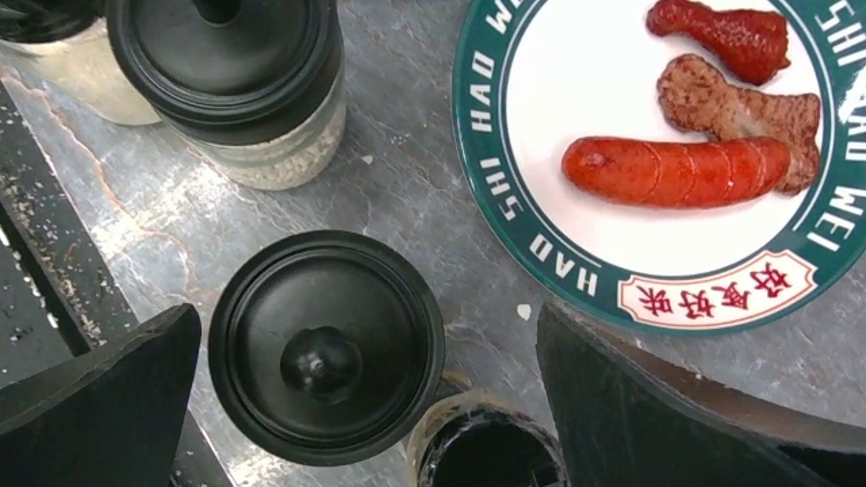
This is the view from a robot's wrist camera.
**Pulled directly away from the camera, would the red sausage at x=673, y=168 lead the way ahead of the black-lidded jar at x=322, y=348?**
Yes

**If the goal is to get the red sausage at x=673, y=168 farther from the photo's vertical midline, should I tap its right or left side?**
Left

**Were the wrist camera rolled upside down about its lens axis, would the red sausage at x=673, y=168 show up to the right or left of the black-lidded jar at x=322, y=348?**
Left

**To bring the green-rimmed plate at x=613, y=125 to the middle of the view, should the viewport pan left or right?**
Right

